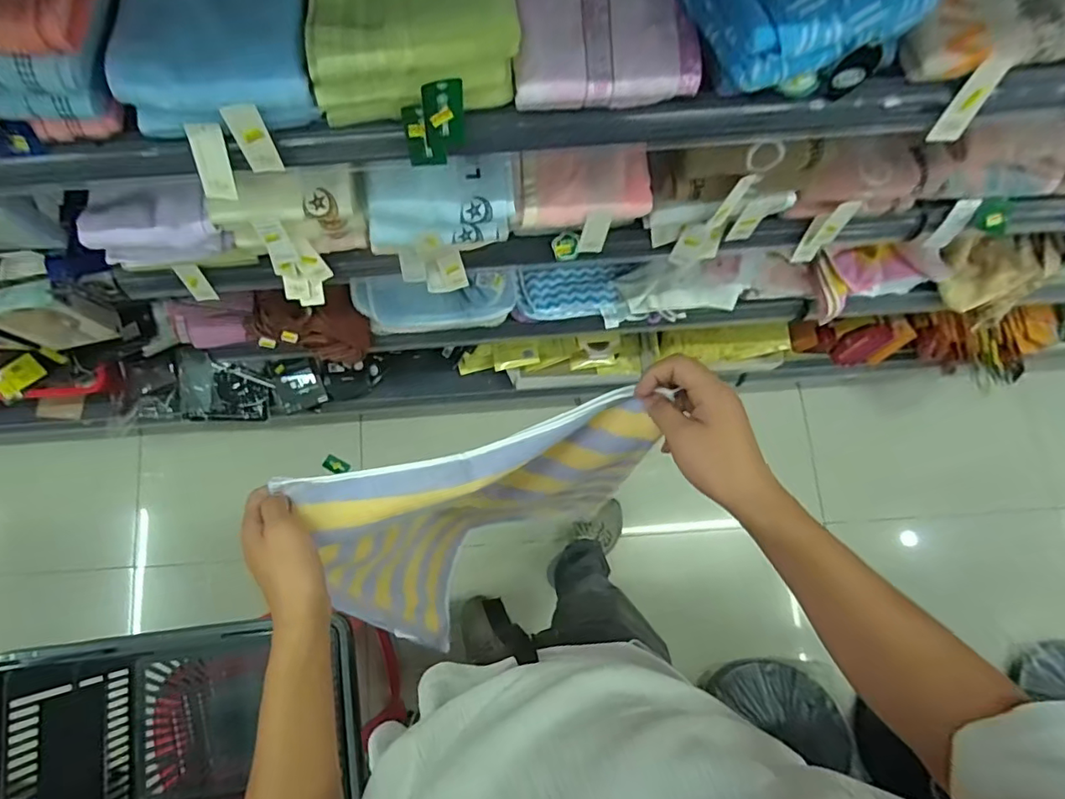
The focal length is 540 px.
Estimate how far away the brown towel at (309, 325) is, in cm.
103.9
